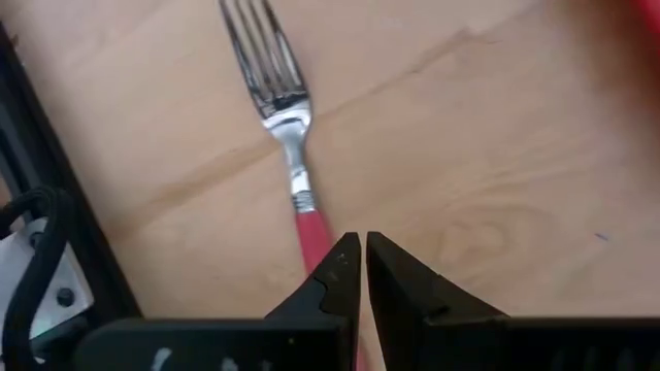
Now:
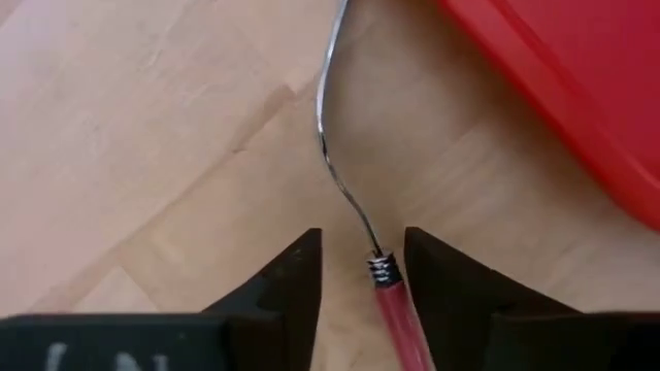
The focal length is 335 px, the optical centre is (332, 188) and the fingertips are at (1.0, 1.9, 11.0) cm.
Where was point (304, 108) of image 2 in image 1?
[479, 49]
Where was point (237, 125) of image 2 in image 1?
[421, 52]
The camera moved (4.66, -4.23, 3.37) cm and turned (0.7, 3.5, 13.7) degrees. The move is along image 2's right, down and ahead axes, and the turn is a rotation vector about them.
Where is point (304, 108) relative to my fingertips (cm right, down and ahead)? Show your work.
Same point in image 1: (479, 49)
Lens distortion: small
Corrected for the turn = (479, 49) rotated by (-0.7, -3.5, -13.7) degrees = (419, 29)
Parallax in x = 419 - 304 = 115 px
Pixels from centre = 419 - 332 = 87 px
Depth = (focal length × move right - pixels from centre × move ahead) / parallax = (335 × 4.66 - 87 × 3.37) / 115 = (1561.1 - 293.19) / 115 = 1267.91 / 115 = 11.0 cm
Right of the camera = (x - centre x) × depth / focal length = (304 - 332) × 11.0 / 335 = -0.9 cm
Down from the camera = (y - centre y) × depth / focal length = (108 - 188) × 11.0 / 335 = -2.6 cm
From the fingertips = (right, down, depth) - fingertips = (-0.9, -2.6, 11.0) - (1.0, 1.9, 11.0) = (-1.9, -4.5, 0.0) cm
Between the fingers? no
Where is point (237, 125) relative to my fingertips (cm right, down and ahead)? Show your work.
Same point in image 1: (421, 52)
Lens distortion: small
Corrected for the turn = (421, 52) rotated by (-0.7, -3.5, -13.7) degrees = (366, 44)
Parallax in x = 366 - 237 = 129 px
Pixels from centre = 366 - 332 = 34 px
Depth = (focal length × move right - pixels from centre × move ahead) / parallax = (335 × 4.66 - 34 × 3.37) / 129 = (1561.1 - 114.58) / 129 = 1446.52 / 129 = 11.2 cm
Right of the camera = (x - centre x) × depth / focal length = (237 - 332) × 11.2 / 335 = -3.2 cm
Down from the camera = (y - centre y) × depth / focal length = (125 - 188) × 11.2 / 335 = -2.1 cm
From the fingertips = (right, down, depth) - fingertips = (-3.2, -2.1, 11.2) - (1.0, 1.9, 11.0) = (-4.2, -4.0, 0.2) cm
Between the fingers? no
